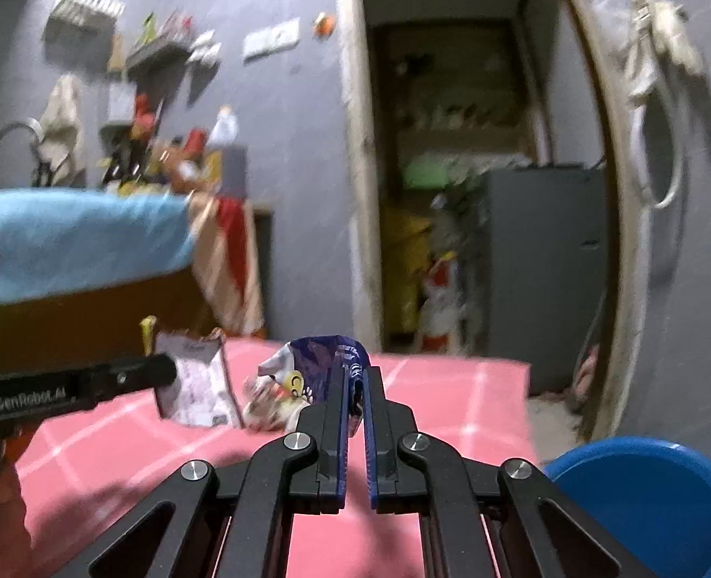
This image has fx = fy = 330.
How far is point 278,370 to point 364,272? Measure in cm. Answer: 64.3 cm
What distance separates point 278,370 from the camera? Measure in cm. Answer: 17.0 cm
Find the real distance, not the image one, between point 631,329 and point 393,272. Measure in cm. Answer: 120.3 cm
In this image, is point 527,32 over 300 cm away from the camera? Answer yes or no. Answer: No
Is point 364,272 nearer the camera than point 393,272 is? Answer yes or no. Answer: Yes
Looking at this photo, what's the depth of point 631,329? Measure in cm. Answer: 63.7 cm
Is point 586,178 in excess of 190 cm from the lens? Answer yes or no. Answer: No
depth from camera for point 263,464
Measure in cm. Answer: 6.7 cm
